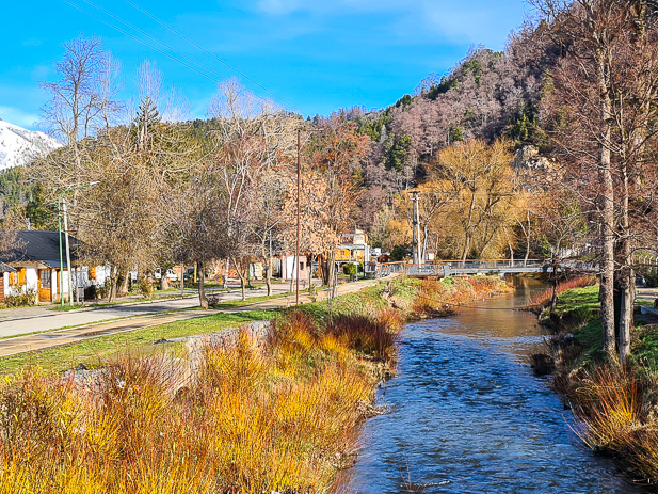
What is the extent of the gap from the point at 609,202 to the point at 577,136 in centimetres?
183

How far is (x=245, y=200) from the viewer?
132 feet

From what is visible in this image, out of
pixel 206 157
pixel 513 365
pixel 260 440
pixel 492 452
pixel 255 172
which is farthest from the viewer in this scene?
pixel 206 157

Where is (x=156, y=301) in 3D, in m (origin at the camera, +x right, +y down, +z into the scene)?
(-11.12, 3.48, 44.79)

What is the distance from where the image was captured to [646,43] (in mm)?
17102

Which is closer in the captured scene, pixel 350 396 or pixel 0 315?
pixel 350 396

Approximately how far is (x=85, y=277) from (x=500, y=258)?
151ft

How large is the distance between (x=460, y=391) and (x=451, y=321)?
18.9 metres

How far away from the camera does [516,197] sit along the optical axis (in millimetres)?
74198

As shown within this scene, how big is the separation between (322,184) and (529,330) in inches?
901

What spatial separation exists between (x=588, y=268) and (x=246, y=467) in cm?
1517

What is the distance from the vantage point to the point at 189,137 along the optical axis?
77.3 metres

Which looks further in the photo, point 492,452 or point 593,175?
point 593,175

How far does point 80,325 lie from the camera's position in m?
27.0

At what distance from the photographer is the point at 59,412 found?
8.39 m

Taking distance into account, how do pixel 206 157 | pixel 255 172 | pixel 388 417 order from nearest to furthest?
pixel 388 417, pixel 255 172, pixel 206 157

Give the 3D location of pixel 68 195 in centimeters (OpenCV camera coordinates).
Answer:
(-2153, -427, 5738)

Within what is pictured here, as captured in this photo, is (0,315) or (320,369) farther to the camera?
(0,315)

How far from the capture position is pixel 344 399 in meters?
15.4

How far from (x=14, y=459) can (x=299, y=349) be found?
12.5 m

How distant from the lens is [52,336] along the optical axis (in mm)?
22918

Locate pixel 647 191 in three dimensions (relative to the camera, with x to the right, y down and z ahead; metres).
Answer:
(7.93, -1.38, 16.96)

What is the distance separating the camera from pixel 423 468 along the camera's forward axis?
12653 mm
